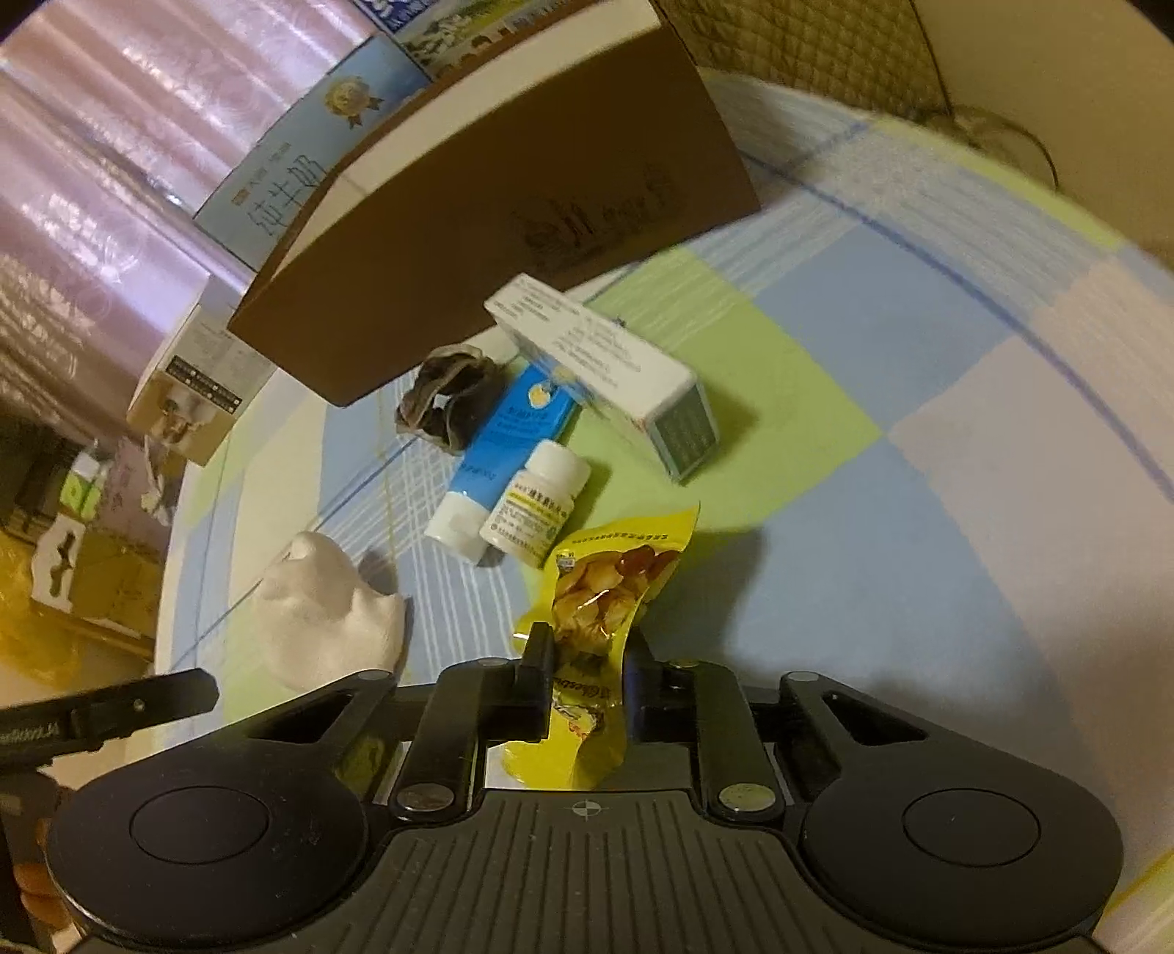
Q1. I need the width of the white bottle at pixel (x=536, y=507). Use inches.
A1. Roughly 1.1 inches.

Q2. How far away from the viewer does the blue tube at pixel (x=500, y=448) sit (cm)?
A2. Approximately 25.5 centimeters.

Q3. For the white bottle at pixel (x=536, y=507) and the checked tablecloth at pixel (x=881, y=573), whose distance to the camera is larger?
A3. the white bottle

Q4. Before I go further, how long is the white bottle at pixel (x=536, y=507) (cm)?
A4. About 4.9 centimeters.

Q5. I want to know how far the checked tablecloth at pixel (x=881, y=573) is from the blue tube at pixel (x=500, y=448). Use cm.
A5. They're about 17.4 centimeters apart.

